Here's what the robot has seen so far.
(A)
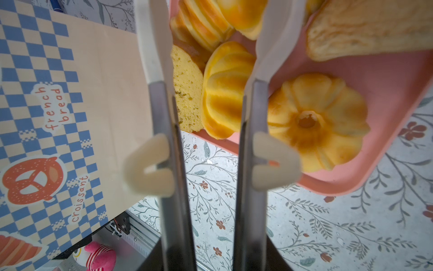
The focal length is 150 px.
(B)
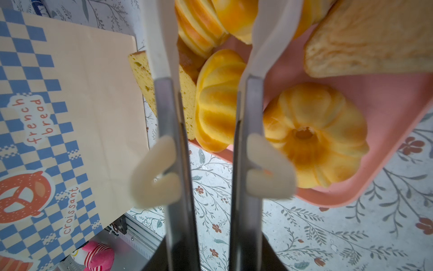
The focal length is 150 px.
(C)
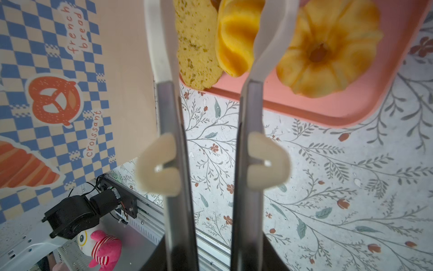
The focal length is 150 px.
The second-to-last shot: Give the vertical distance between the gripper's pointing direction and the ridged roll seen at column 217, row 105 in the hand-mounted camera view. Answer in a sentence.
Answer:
In the wrist camera image, the vertical offset of the ridged roll seen at column 217, row 105 from the gripper's pointing line is 5.0 centimeters up.
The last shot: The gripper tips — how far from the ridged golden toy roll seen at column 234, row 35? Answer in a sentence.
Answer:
From the end effector fingertips to the ridged golden toy roll seen at column 234, row 35 it is 14.8 centimeters.
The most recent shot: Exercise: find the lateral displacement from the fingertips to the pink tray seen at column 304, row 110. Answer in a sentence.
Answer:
The left/right displacement of the pink tray seen at column 304, row 110 relative to the tool tip is 11.2 centimeters right.
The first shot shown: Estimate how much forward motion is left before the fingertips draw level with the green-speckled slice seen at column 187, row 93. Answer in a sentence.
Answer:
The gripper's remaining advance to be level with the green-speckled slice seen at column 187, row 93 is 12.6 centimeters.
